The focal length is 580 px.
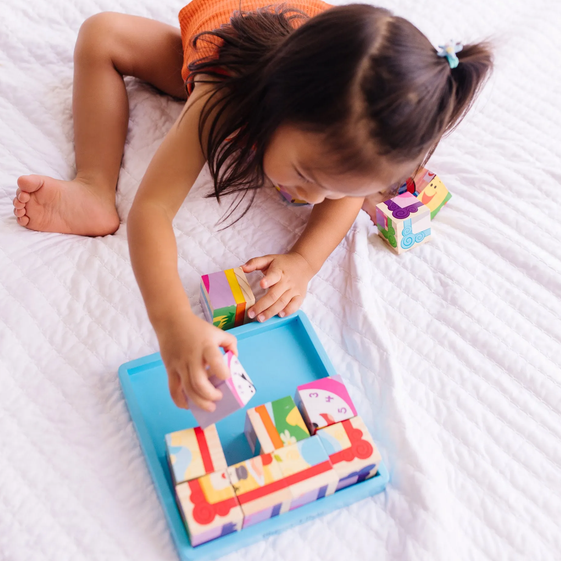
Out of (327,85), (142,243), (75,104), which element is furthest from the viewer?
(75,104)

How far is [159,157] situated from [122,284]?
180 millimetres

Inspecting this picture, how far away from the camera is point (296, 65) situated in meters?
0.61

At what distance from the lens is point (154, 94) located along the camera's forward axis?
3.37 ft

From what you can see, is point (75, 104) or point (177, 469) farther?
point (75, 104)

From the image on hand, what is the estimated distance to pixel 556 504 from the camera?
67cm

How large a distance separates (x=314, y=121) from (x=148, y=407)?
0.38 meters

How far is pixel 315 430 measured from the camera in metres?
0.65

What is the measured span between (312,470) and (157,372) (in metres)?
0.23

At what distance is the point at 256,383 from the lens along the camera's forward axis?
74 centimetres

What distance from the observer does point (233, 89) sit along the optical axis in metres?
0.72

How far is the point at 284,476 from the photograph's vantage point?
0.61m

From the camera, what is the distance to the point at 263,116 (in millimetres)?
651

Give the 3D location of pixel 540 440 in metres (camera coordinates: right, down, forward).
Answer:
(0.32, 0.20, 0.71)

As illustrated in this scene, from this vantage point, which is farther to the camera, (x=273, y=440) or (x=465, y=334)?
(x=465, y=334)

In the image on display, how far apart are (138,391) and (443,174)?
2.03 ft

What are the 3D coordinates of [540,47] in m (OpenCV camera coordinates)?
(0.51, -0.45, 1.13)

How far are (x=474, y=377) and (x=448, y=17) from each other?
76 centimetres

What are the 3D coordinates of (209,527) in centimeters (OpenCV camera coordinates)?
(-7, 24, 57)

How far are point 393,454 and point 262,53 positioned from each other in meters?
0.52

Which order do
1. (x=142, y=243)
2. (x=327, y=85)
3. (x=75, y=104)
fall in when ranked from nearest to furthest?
(x=327, y=85) → (x=142, y=243) → (x=75, y=104)

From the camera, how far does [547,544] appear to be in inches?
25.2
